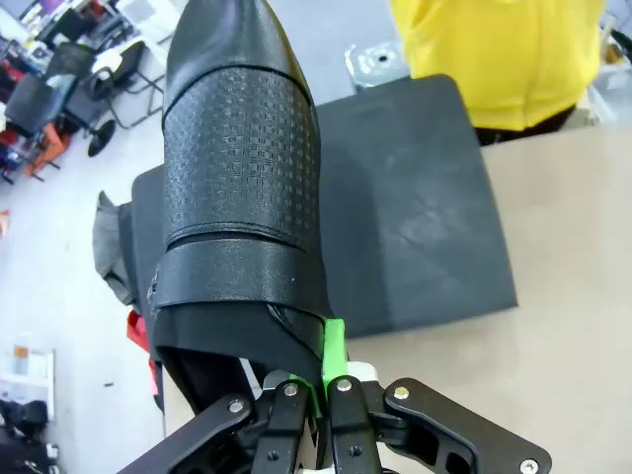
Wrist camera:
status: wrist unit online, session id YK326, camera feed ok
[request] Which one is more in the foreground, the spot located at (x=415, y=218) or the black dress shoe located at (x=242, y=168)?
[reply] The black dress shoe.
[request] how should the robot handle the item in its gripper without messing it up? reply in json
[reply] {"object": "black shoe", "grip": "hold firmly by the edge of the opening", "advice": "move slowly, avoid scuffing the leather, and lower it gently before letting go"}
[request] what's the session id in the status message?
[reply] it's YK326
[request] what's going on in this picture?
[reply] a gripper with bright green tips is holding a black leather shoe over a tan table with a flat dark box-like item on it, and someone in yellow is on the far side.
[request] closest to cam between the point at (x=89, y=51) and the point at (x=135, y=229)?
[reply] The point at (x=135, y=229).
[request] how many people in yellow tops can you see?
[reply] there's one person in a yellow top.
